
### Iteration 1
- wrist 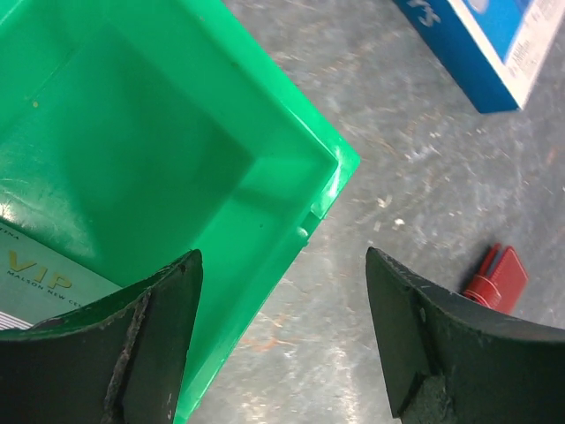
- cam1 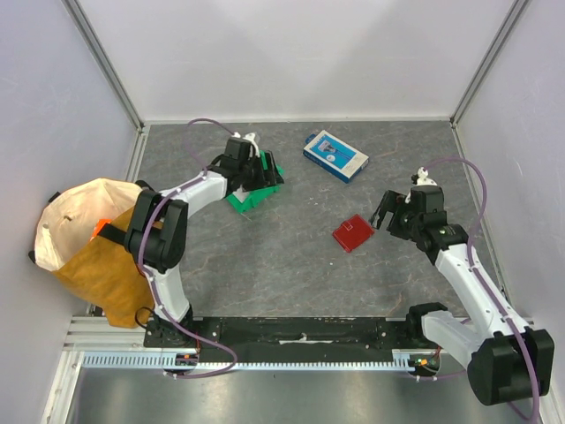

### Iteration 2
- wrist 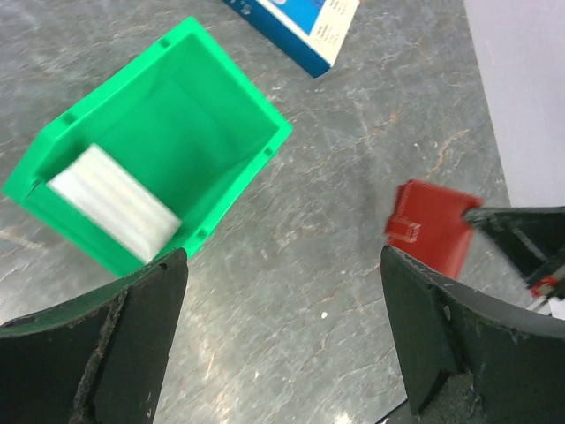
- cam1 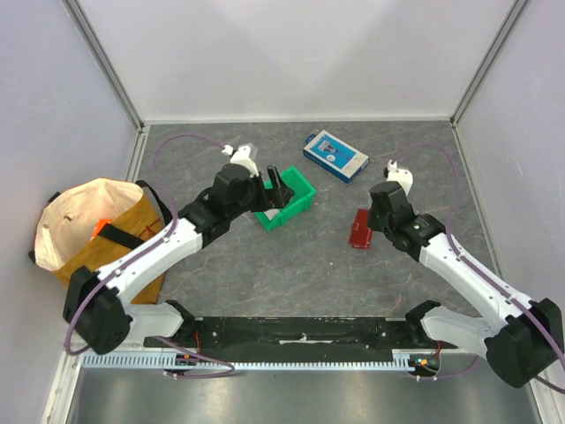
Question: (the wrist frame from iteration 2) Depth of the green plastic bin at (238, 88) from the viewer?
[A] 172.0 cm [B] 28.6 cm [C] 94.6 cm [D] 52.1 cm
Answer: B

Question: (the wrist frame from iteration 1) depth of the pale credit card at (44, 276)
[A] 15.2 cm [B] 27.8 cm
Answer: A

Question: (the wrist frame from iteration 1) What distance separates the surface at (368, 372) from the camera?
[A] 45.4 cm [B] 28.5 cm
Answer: B

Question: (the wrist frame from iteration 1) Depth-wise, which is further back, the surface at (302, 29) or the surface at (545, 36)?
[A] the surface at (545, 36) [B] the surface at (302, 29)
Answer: A

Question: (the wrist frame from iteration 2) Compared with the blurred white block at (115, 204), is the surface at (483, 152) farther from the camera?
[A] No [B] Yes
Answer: B

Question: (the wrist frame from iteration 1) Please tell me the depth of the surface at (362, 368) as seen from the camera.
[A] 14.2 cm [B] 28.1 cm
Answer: B

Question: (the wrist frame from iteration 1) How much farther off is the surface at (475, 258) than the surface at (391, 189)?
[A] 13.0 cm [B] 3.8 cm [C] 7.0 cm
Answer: C

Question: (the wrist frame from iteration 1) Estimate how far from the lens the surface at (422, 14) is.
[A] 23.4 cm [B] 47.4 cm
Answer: A

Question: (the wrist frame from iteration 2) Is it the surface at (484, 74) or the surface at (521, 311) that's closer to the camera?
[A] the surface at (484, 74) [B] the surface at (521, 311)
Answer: B

